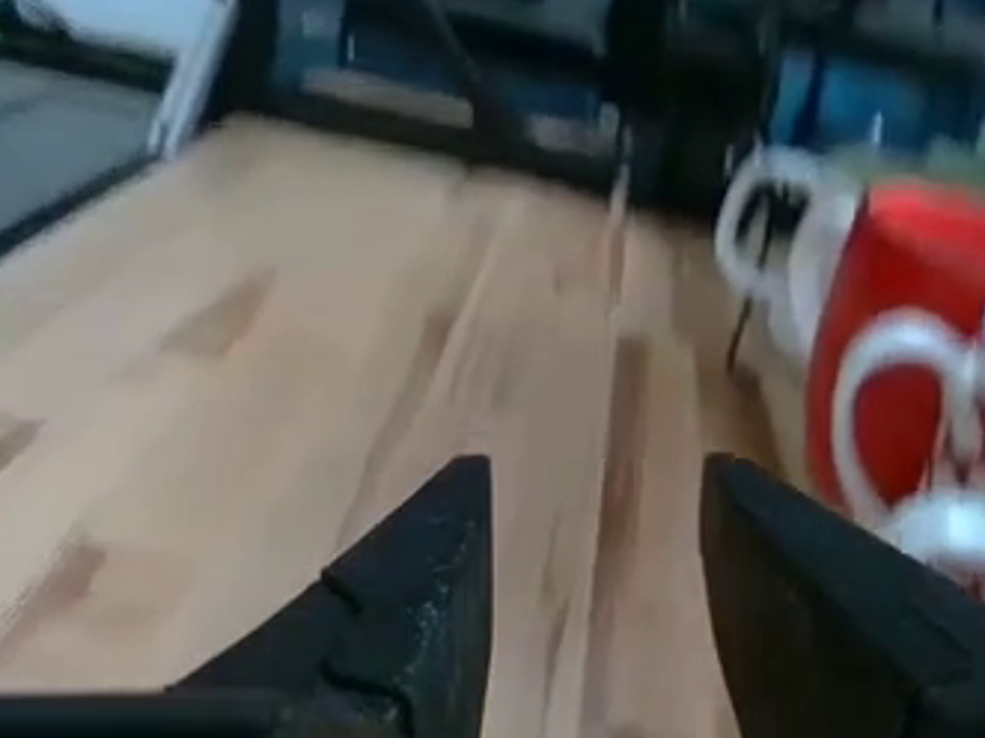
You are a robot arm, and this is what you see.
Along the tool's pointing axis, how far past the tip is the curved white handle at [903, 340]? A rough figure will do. 15 centimeters
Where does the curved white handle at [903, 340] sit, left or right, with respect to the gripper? right
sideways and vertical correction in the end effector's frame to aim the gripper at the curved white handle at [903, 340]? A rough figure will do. 10 centimeters to the right, then 4 centimeters down
